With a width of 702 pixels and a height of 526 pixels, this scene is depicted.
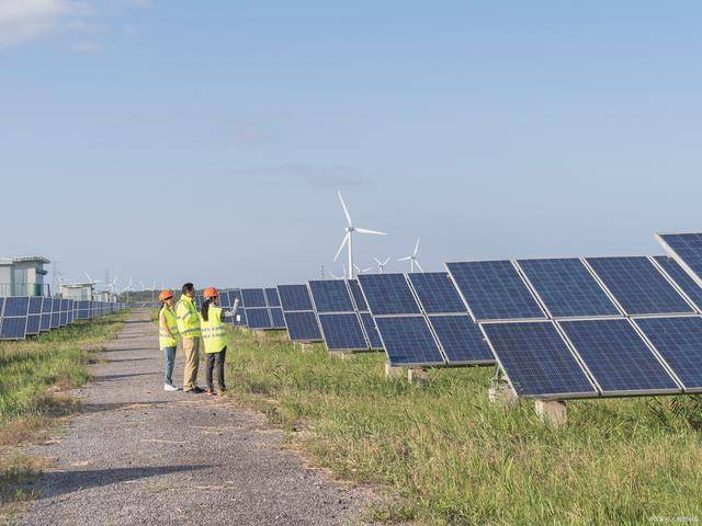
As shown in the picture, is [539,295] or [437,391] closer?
[539,295]

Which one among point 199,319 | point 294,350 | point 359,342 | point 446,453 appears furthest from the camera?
point 294,350

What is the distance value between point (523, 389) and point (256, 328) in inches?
1214

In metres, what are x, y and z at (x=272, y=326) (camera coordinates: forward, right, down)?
(41.62, -3.57, 2.87)

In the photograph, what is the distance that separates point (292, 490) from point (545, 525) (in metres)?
3.13

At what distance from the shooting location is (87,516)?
334 inches

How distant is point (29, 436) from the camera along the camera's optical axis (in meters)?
13.5

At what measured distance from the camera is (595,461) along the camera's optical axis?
944 cm

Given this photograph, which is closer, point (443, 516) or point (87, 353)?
point (443, 516)

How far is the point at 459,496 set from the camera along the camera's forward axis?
8477 millimetres

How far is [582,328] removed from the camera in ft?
42.8

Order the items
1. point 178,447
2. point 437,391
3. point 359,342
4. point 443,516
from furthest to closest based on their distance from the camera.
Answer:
point 359,342
point 437,391
point 178,447
point 443,516

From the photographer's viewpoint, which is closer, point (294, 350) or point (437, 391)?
point (437, 391)

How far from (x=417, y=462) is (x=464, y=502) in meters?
1.71

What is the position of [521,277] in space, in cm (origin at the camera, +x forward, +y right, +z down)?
(1516, 283, 25)

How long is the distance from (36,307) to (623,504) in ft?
148

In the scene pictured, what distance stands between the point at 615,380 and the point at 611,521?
458 cm

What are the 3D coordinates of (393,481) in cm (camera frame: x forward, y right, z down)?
(956, 44, 229)

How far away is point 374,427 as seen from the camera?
12258 mm

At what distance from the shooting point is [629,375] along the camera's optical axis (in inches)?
466

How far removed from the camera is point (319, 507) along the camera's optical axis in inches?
344

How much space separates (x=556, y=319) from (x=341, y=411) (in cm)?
361

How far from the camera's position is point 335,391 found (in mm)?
17406
